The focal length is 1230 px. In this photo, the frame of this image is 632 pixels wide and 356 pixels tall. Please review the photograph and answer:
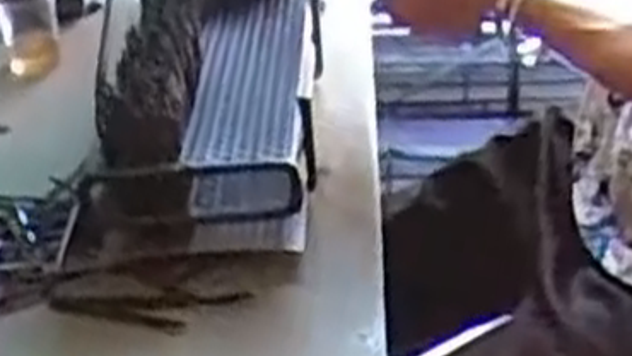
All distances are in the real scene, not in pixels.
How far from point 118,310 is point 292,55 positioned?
27.5cm

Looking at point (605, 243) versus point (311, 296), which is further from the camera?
point (605, 243)

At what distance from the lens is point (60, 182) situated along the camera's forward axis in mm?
959

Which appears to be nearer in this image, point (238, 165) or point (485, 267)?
point (238, 165)

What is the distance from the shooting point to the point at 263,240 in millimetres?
855

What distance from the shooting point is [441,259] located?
113.5 centimetres

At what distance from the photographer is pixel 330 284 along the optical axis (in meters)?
0.837

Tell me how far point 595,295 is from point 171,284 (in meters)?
0.297

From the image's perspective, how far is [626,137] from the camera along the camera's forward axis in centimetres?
92.5

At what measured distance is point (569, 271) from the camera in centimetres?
92.8

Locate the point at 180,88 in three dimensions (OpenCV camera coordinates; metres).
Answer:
(-0.096, -0.063, 0.863)

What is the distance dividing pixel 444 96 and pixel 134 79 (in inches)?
59.97

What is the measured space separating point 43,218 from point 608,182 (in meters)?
0.429

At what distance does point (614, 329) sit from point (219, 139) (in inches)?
11.75

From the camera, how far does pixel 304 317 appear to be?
0.809m

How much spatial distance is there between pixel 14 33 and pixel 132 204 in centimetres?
41.9

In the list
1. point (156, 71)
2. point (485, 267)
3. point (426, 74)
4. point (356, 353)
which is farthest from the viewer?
point (426, 74)

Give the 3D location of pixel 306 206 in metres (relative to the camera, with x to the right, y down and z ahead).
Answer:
(-0.007, 0.020, 0.863)

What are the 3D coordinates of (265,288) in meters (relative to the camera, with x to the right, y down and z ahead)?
(-0.034, 0.075, 0.837)

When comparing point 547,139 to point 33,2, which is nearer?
point 547,139

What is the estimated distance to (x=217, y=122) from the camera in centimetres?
86.5

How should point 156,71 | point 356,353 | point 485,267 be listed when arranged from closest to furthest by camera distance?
point 356,353
point 156,71
point 485,267

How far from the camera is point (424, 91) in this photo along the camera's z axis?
2.318 meters
